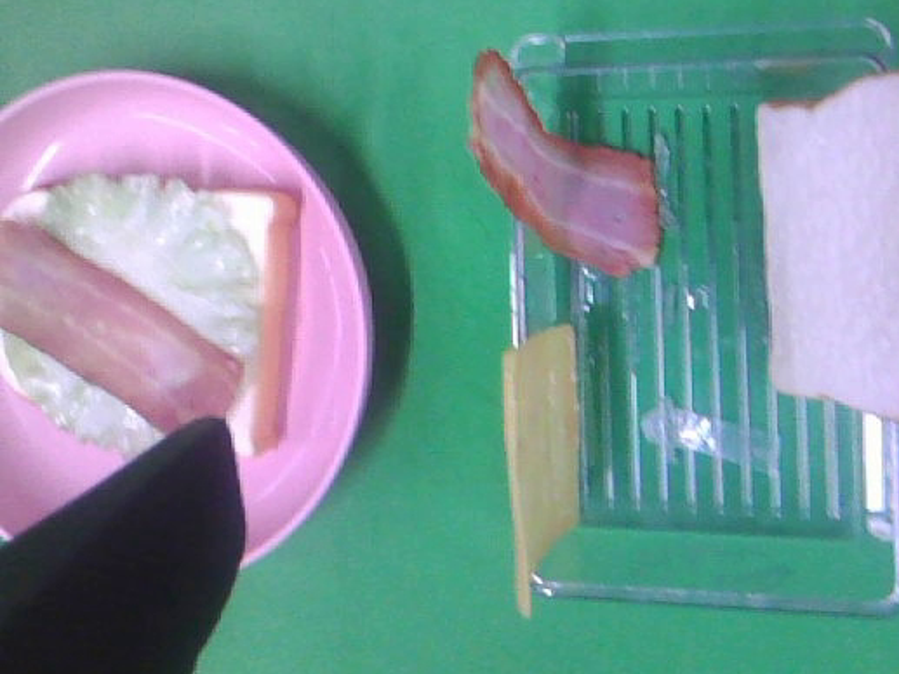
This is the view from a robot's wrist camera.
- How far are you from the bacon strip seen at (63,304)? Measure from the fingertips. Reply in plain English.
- About 12.5 inches straight-line.
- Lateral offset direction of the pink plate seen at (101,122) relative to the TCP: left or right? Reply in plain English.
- Looks like left.
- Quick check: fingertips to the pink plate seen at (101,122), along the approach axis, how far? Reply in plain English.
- 10.8 inches from the fingertips.
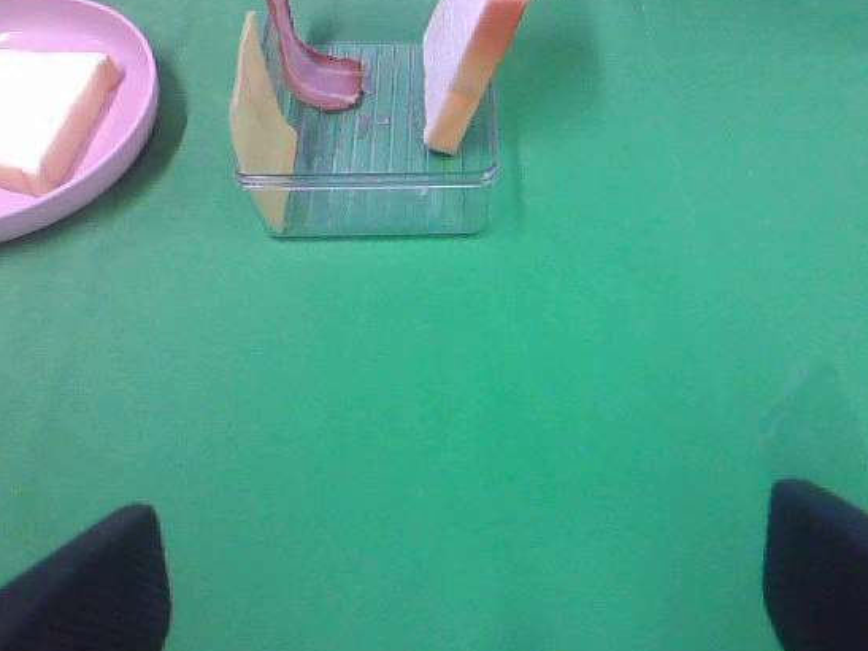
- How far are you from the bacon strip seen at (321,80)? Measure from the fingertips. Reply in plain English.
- About 17.2 inches straight-line.
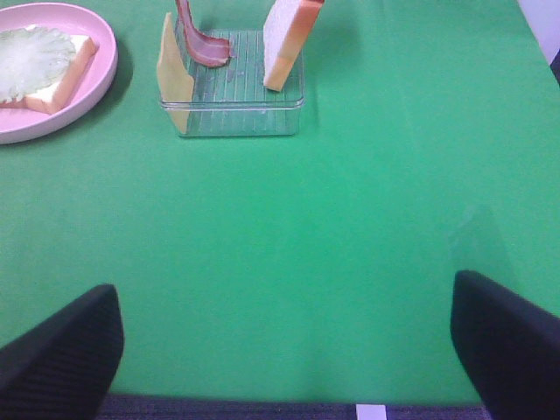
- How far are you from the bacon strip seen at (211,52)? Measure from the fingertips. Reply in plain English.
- About 17.1 inches straight-line.
